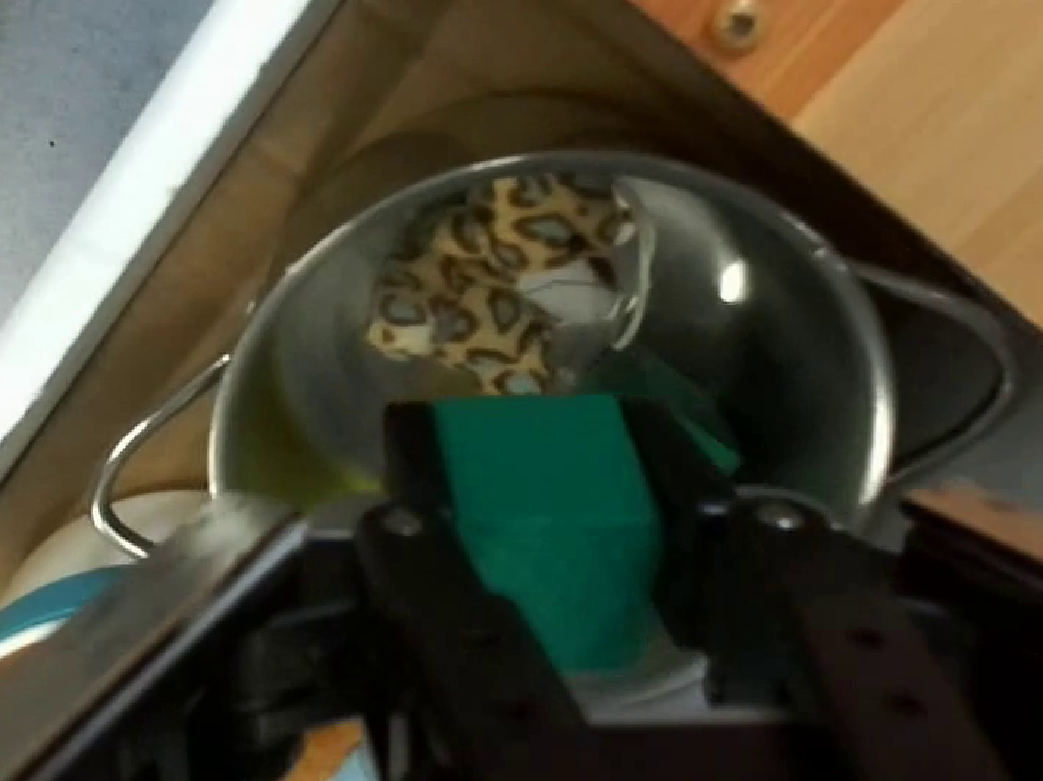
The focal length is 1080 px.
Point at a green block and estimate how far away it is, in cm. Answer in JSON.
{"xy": [556, 521], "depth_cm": 13.3}
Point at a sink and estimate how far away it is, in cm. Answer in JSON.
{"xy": [125, 228], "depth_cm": 19.0}
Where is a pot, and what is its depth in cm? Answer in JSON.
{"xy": [776, 289], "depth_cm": 22.2}
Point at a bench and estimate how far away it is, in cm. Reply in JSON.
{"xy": [982, 52], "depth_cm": 14.1}
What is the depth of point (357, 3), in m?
0.235
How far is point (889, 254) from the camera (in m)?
0.241
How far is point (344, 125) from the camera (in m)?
0.247
